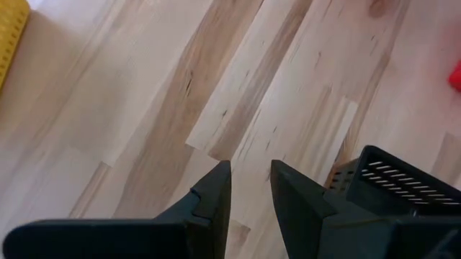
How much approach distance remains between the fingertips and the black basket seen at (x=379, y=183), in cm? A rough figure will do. 8 cm
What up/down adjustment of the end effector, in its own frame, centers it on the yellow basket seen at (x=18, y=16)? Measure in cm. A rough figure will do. up by 8 cm
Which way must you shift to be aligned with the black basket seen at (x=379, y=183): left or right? right
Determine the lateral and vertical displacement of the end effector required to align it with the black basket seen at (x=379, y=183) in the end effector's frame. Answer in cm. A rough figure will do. right by 12 cm / down by 6 cm
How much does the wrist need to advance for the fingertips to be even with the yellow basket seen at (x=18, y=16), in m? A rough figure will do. 0.12 m
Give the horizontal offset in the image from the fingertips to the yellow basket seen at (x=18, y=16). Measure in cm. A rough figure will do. left by 19 cm
